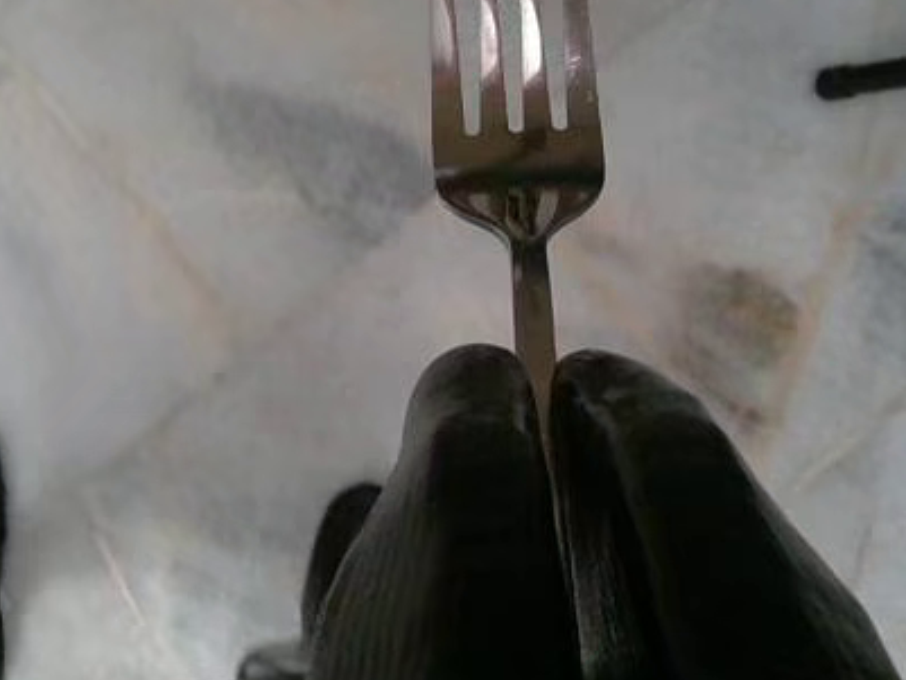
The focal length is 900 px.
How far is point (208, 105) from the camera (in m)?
0.666
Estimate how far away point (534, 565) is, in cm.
6.1
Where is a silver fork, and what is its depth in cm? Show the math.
Location: (523, 184)
Edges: (436, 182), (602, 168)
Apparent size = sqrt((602 - 436)^2 + (182 - 168)^2) = 167 px
True size ≈ 2.3 cm
Depth = focal length * true size / apparent size = 900 * 2.3 / 167 = 12.4 cm
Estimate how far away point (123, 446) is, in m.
0.651
